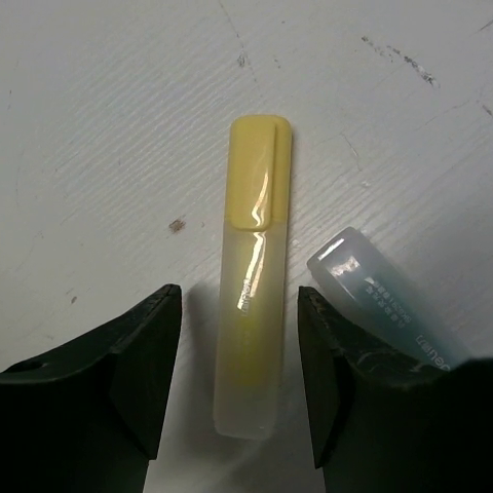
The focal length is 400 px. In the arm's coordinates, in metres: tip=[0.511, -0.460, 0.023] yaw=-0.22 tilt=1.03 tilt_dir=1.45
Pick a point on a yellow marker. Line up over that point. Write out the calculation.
Yellow marker: pixel (250, 351)
Going straight down, the gripper lands at: (237, 295)
Gap right in the image ~ 0.005 m
Gap up in the image ~ -0.019 m
Image right, in the arm's axes = (cos(yaw), sin(yaw)) = (cos(-0.22), sin(-0.22)) = (0.976, -0.218)
Image up, in the arm's axes = (-sin(yaw), cos(yaw)) = (0.218, 0.976)
Move = gap right * image right + gap up * image up = 0.005 * (0.976, -0.218) + (-0.019) * (0.218, 0.976) = (0.001, -0.020) m
Goal = tip + move = (0.511, -0.460) + (0.001, -0.020) = (0.512, -0.480) m
Distance to move = sqrt(0.001**2 + (-0.020)**2) = 0.02002 m
Lined up before moving (within 0.02 m)? 0.02002 >= 0.02, so no
